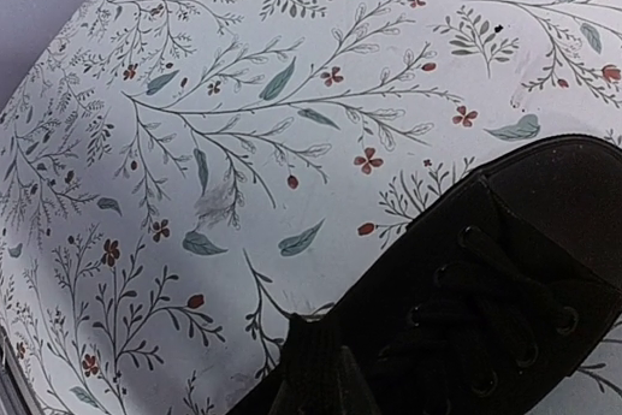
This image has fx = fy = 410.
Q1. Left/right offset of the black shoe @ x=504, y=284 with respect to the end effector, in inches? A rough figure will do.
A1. right by 2 inches

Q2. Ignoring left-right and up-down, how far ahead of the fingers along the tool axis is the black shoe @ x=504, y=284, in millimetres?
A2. 24 millimetres

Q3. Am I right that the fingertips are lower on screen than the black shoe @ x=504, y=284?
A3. yes

